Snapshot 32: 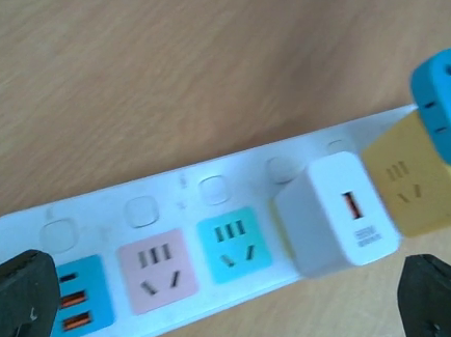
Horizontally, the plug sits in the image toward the right.
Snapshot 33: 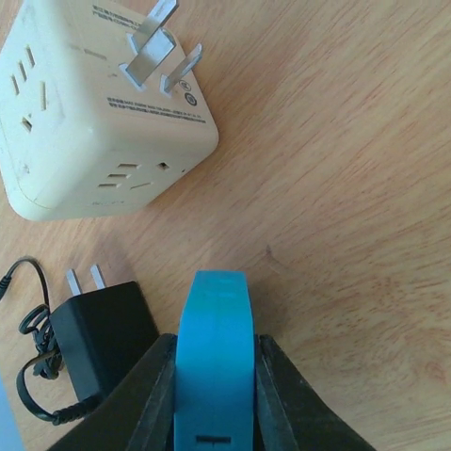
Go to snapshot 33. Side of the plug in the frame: left.
